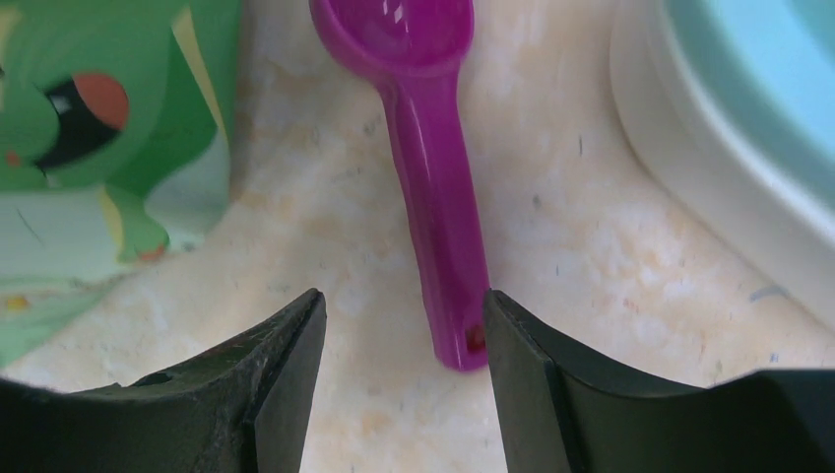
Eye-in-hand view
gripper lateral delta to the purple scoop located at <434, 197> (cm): 1.1 to the right
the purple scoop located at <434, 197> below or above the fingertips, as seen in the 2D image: above
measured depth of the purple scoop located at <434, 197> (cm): 16.3
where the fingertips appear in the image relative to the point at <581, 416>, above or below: above
